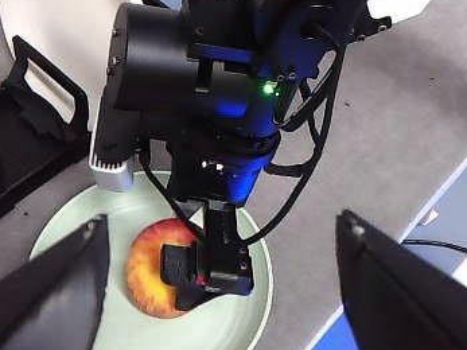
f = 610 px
(1) The apple: how far in front of the fingers, along the direction the hand points (m)?
Solution: about 0.277m
(2) camera image wise should i go up or down to be aiming at the apple
Solution: down
(3) Compute the lateral displacement of the apple from the center of the fingertips. Give it in m.
Solution: left by 0.056m
